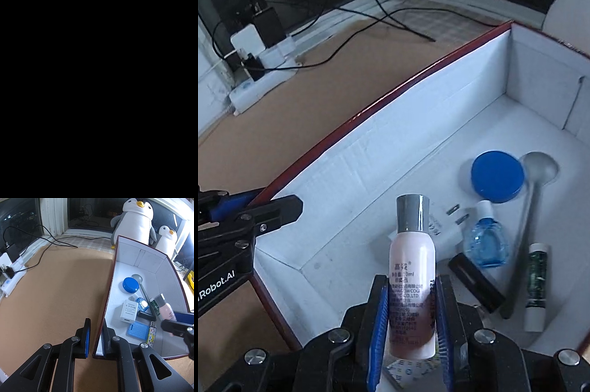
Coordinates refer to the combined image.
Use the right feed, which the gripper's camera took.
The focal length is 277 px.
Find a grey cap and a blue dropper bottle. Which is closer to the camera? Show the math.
Grey cap: pixel (413, 213), depth: about 12.2 cm
Blue dropper bottle: pixel (485, 243), depth: about 20.9 cm
Compare the depths: 12.2 < 20.9
Closer: grey cap
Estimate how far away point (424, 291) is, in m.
0.112
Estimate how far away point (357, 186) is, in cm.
22.1
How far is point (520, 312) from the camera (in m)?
0.193
